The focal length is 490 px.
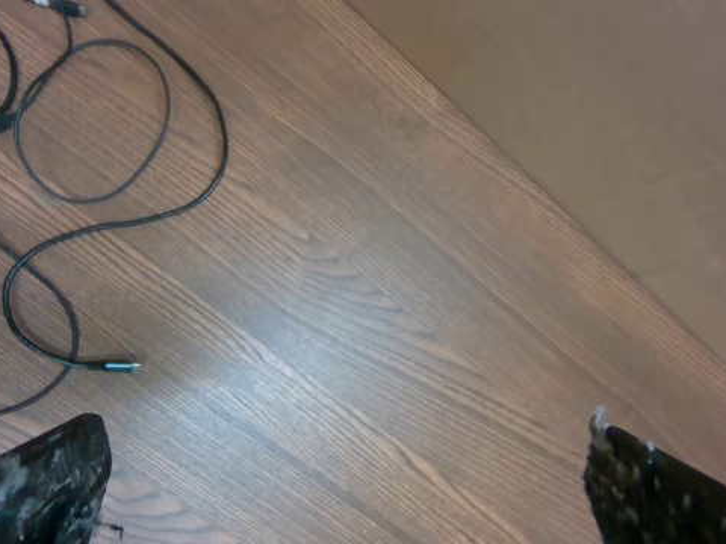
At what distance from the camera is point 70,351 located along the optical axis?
431mm

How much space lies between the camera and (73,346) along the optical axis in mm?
431

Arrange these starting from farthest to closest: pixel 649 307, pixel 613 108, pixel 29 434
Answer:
pixel 649 307 → pixel 613 108 → pixel 29 434

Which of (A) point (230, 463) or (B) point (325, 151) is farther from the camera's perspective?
(B) point (325, 151)

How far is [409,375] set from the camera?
549mm

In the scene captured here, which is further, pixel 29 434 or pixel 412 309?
pixel 412 309

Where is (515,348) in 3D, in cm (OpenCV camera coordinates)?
(18.6, 9.4, 60.6)

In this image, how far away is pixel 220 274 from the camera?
48.8cm

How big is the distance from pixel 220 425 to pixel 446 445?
0.826 ft

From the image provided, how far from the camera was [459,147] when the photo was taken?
616 millimetres

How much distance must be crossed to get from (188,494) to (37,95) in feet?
1.300

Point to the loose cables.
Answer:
[223,144]

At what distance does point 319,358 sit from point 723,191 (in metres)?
0.457

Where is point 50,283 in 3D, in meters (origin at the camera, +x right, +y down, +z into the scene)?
(-0.279, 0.010, 0.431)

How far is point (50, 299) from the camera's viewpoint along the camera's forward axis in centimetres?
43.0

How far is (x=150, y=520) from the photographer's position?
1.431 feet

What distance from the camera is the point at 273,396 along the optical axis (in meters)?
0.490

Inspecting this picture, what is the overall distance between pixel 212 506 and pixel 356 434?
15.5 centimetres
